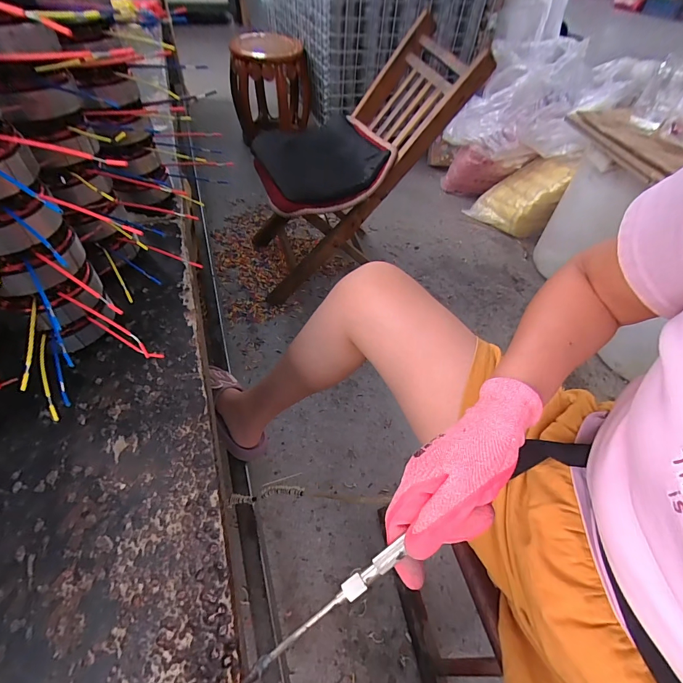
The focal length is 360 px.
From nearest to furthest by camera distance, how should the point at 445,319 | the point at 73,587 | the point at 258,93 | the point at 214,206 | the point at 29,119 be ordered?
the point at 73,587, the point at 29,119, the point at 445,319, the point at 214,206, the point at 258,93

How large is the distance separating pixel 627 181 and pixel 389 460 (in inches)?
39.65

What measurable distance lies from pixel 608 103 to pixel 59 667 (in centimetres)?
155.5

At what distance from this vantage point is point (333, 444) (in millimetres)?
898

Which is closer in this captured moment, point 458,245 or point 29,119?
point 29,119

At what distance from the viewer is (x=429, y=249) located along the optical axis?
1.344m

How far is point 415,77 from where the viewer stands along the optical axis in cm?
94.2

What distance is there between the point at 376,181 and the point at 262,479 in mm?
774

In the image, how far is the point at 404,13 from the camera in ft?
4.286

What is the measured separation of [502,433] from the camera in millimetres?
245

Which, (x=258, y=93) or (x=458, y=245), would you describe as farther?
(x=258, y=93)

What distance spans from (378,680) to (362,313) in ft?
2.225

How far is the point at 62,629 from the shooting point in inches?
9.32

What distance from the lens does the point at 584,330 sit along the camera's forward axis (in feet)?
1.031

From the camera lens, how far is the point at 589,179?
1047 millimetres

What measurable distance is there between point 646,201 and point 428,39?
3.130 feet

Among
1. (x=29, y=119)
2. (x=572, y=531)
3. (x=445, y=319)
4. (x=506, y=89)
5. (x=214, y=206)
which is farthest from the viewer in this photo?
(x=214, y=206)

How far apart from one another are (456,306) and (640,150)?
0.581 meters

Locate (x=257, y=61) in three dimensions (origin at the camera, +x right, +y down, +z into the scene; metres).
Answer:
(-0.326, -1.090, 1.463)

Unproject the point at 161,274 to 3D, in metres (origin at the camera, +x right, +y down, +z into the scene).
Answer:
(-0.226, -0.082, 0.457)

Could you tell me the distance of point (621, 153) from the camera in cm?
88.3

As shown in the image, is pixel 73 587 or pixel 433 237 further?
pixel 433 237

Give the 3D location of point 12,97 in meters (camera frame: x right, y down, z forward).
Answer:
(-0.278, -0.205, 0.317)
